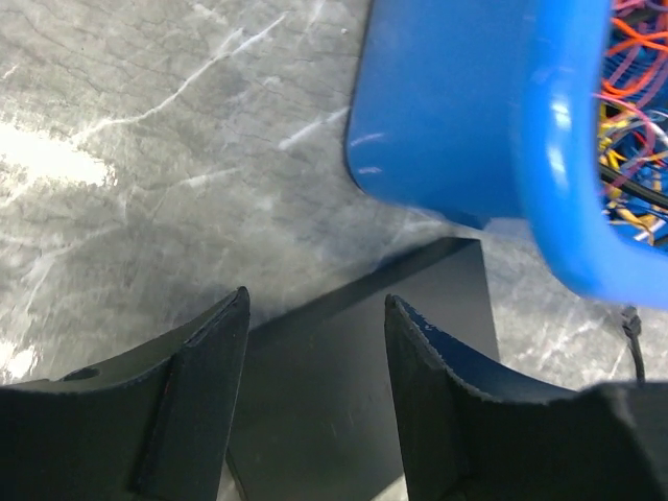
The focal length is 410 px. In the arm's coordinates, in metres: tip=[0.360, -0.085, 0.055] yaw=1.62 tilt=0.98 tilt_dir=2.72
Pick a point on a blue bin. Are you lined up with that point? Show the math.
Blue bin: at (472, 127)
Where the gripper would land, going straight down: (266, 288)
Error right in the picture ≈ 0.025 m
Error up in the picture ≈ 0.057 m
Picture right, in the arm's axes = (cos(yaw), sin(yaw)) = (cos(1.62), sin(1.62)) = (-0.049, 0.999)
Picture up, in the arm's axes = (-sin(yaw), cos(yaw)) = (-0.999, -0.049)
Move = error right × picture right + error up × picture up = 0.025 × (-0.049, 0.999) + 0.057 × (-0.999, -0.049) = (-0.058, 0.022) m
Target = tip + move = (0.360, -0.085) + (-0.058, 0.022) = (0.302, -0.063) m
Length of the move = √((-0.058)² + 0.022²) = 0.062 m
Lined up (within 0.02 m)? 0.062 ≥ 0.02, so no
